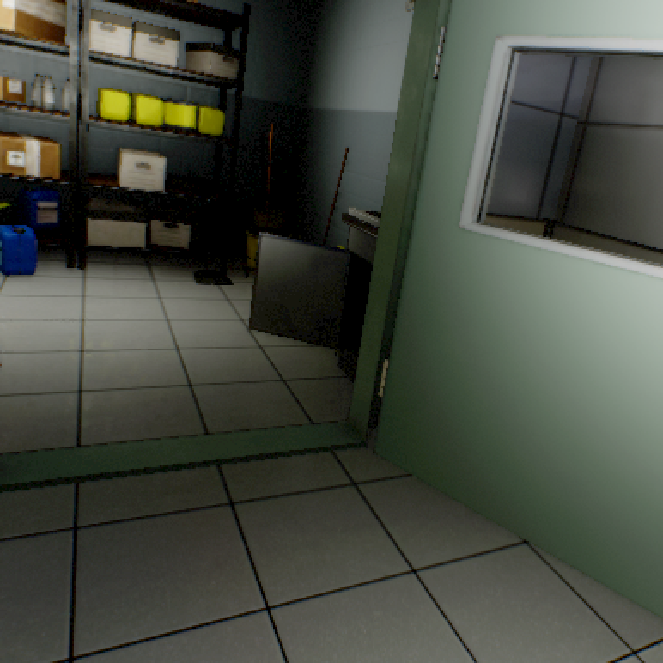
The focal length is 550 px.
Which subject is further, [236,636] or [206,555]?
[206,555]

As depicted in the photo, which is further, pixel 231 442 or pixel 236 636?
pixel 231 442

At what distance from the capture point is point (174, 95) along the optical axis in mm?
5153

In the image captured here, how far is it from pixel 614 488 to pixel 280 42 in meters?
5.07

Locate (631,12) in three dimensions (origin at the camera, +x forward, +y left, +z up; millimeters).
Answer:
(1502, -902, 959)

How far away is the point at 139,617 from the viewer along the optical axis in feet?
5.39

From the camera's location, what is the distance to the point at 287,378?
10.5 ft

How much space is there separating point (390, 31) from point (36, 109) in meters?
2.73

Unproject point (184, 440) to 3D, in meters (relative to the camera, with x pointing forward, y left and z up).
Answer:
(2.45, 0.60, -0.45)

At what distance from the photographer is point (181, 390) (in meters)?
2.93

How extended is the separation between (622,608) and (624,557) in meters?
0.17

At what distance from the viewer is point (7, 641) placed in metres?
1.55

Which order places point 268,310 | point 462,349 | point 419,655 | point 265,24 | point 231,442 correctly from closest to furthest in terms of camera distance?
point 419,655
point 462,349
point 231,442
point 268,310
point 265,24

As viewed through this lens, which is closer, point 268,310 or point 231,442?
point 231,442

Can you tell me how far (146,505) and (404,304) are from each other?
121 centimetres

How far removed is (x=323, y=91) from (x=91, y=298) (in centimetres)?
279

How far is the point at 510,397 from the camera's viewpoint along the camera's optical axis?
1990mm

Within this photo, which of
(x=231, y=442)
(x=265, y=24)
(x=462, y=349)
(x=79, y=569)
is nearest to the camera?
(x=79, y=569)

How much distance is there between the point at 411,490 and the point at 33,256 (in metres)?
3.46

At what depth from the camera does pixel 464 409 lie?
2138 mm

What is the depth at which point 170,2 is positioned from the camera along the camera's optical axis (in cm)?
424

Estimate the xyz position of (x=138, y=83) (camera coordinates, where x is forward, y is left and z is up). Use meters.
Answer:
(5.02, 1.71, 2.25)

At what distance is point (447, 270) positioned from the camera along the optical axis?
2.09 m
